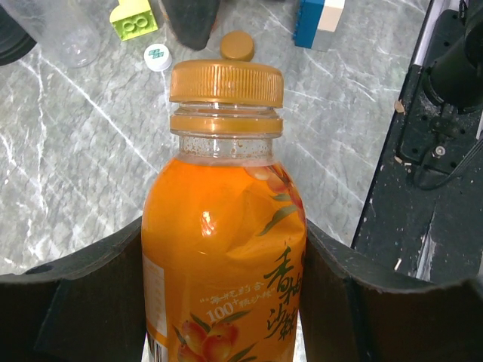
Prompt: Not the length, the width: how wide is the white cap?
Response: Approximately 3.1 cm

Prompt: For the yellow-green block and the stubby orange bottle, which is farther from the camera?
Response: The yellow-green block

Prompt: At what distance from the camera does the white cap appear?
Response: Approximately 33.7 cm

